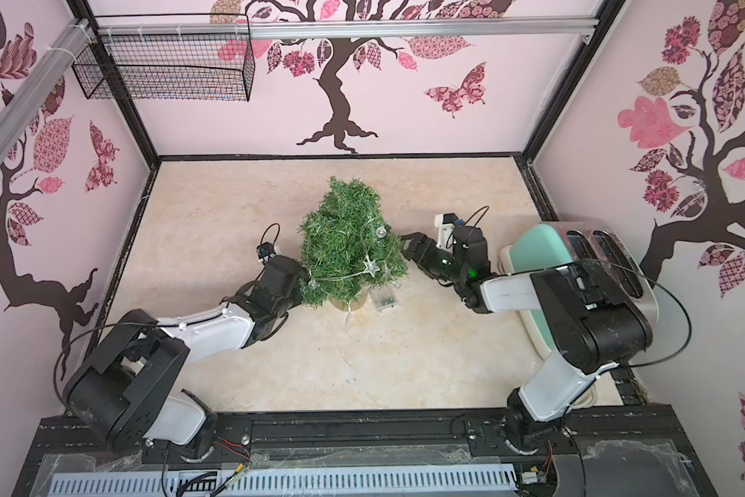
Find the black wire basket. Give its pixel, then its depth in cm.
(220, 68), 81.7 cm
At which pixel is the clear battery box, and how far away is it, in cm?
(386, 299), 93.0 cm
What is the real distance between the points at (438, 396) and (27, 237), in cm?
86.3
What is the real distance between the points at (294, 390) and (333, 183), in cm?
45.1
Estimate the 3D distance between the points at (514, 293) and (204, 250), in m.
0.727
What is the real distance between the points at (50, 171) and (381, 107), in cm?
84.3
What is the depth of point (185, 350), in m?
0.460
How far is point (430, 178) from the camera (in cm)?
119.3
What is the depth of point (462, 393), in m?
0.811
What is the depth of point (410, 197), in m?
1.145
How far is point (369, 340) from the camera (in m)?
0.880
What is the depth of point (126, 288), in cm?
96.4
